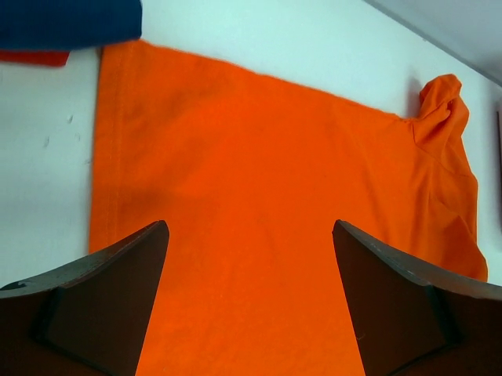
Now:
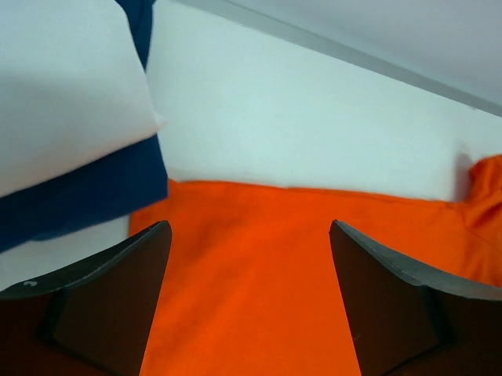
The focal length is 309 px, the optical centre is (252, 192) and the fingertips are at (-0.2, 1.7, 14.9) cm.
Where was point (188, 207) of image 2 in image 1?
[160, 71]
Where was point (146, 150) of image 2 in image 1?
out of view
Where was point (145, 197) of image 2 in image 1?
[118, 31]
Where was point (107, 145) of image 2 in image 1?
out of view
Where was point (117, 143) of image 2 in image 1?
out of view
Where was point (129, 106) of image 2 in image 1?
out of view
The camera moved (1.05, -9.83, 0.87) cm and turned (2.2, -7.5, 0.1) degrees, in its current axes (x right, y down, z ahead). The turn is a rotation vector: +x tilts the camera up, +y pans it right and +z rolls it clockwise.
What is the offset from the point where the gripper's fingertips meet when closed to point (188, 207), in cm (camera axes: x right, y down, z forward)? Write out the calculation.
Match in image 1: (160, 71)
Lens distortion: small
Without the rotation = (160, 71) rotated by (-2.2, 7.5, -0.1) degrees = (203, 88)
Shift in y = 88 − 207 = -119 px
Pixels from centre = 88 − 192 = -104 px
Depth = (focal length × move down − pixels from centre × move ahead) ÷ shift = (309 × (-9.83) − (-104) × 0.87) ÷ (-119) = (-3037.47 − (-90.48)) ÷ (-119) = -2946.99 ÷ (-119) = 24.8 cm
Right of the camera = (x − centre x) × depth ÷ focal length = (188 − 252) × 24.8 ÷ 309 = -5.1 cm
Down from the camera = (y − centre y) × depth ÷ focal length = (207 − 192) × 24.8 ÷ 309 = 1.2 cm
Offset = (right, down, depth) − fingertips = (-5.1, 1.2, 24.8) − (-0.2, 1.7, 14.9) = (-4.9, -0.5, 9.9) cm
Is that point where the fingertips would close? no
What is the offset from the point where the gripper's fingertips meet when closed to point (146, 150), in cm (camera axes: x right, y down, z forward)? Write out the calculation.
Match in image 1: out of view, so can't triangulate
Estimated depth ≈ 19.5 cm
Right of the camera = (x − centre x) × depth ÷ focal length = (146 − 252) × 19.5 ÷ 309 = -6.7 cm
Down from the camera = (y − centre y) × depth ÷ focal length = (150 − 192) × 19.5 ÷ 309 = -2.7 cm
Offset = (right, down, depth) − fingertips = (-6.7, -2.7, 19.5) − (-0.2, 1.7, 14.9) = (-6.5, -4.4, 4.6) cm
Is that point where the fingertips would close? no
